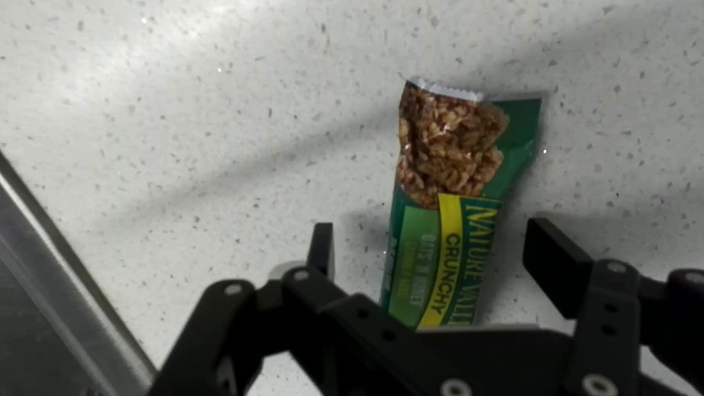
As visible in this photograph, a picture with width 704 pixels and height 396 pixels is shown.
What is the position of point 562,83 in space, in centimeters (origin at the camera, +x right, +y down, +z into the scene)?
(7.6, -4.0, 14.8)

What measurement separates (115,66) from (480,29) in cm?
14.9

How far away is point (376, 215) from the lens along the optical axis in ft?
0.579

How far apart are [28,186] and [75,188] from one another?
0.025 metres

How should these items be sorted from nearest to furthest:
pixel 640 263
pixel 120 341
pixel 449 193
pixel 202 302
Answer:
1. pixel 202 302
2. pixel 449 193
3. pixel 640 263
4. pixel 120 341

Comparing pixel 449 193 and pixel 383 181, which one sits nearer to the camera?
pixel 449 193

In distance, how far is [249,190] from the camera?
181mm

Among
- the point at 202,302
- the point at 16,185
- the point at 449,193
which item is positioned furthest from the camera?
the point at 16,185

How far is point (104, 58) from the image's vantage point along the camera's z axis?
169 mm

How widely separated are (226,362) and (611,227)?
0.505 feet

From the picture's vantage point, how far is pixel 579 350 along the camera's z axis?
7.8cm

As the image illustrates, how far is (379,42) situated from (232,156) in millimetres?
79

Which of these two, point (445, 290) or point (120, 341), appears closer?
point (445, 290)

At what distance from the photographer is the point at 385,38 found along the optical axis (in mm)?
151

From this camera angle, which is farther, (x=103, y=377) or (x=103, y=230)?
(x=103, y=377)

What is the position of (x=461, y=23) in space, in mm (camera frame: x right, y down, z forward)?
(38, -62, 145)

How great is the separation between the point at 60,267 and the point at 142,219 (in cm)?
6.0

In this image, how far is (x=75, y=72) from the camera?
0.568ft

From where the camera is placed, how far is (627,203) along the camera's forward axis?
6.27 inches

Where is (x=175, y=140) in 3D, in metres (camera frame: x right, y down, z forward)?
(-0.080, -0.023, 0.178)

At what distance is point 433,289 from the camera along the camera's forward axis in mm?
158

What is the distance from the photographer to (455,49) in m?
0.149

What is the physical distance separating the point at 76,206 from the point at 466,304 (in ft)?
0.620
